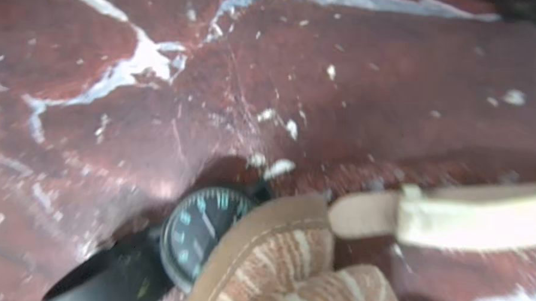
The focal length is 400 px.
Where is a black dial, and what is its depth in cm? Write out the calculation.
Location: (210, 212)
Edge pixels: (165, 269), (229, 188)
Apparent size = sqrt((229 - 165)**2 + (269 - 188)**2) = 103 px
Physical size ~ 3.5 cm
Depth = focal length * physical size / apparent size = 400 * 3.5 / 103 = 13.6 cm
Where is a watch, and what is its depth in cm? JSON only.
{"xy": [154, 261], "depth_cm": 14.4}
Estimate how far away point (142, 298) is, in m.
0.142
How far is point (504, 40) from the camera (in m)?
0.120
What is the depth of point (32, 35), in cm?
14.0
